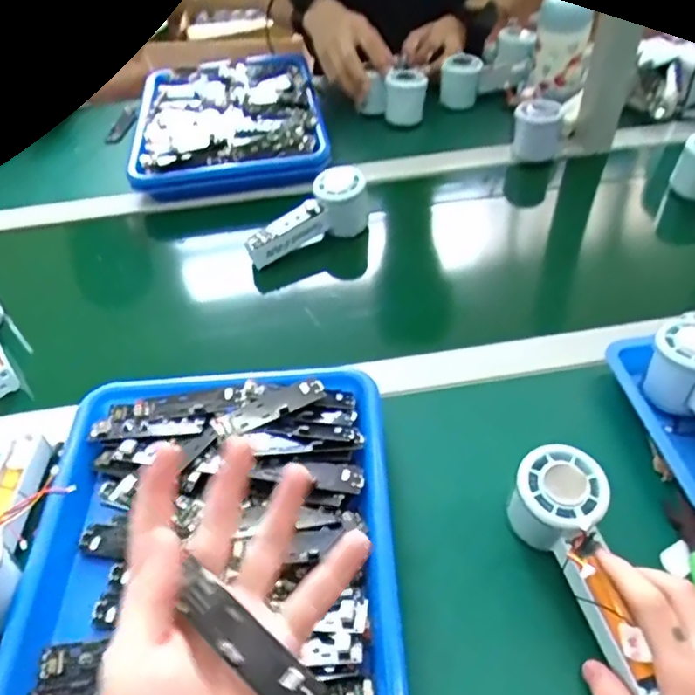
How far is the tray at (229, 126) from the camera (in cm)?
82.2
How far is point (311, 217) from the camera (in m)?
0.642
